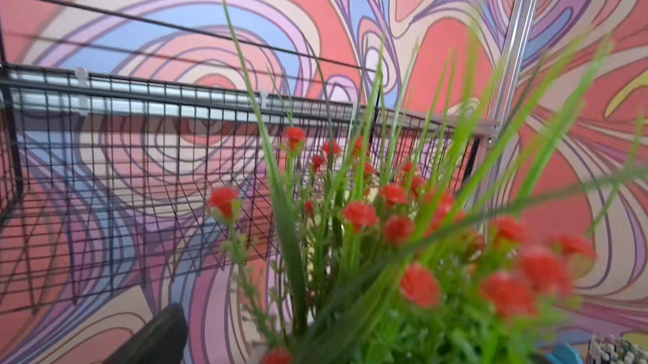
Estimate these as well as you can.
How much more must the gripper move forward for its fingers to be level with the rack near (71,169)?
Around 6.7 inches forward.

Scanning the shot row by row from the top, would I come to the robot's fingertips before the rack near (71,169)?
No.

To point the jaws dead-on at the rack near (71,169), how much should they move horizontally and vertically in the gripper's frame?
Shift 9.2 inches left and 1.5 inches down.

